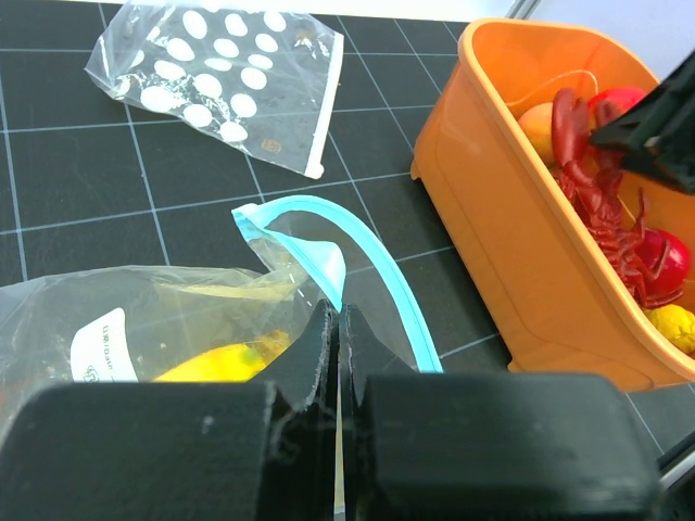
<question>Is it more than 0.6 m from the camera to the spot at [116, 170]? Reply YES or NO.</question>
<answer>NO</answer>
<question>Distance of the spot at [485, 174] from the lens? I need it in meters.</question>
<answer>0.390</answer>
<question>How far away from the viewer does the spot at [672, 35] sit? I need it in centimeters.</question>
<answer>61.7</answer>
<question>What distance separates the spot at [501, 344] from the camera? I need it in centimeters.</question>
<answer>44.6</answer>
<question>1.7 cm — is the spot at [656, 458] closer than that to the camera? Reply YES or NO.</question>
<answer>NO</answer>
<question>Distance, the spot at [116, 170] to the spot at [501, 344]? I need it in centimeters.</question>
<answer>41.8</answer>
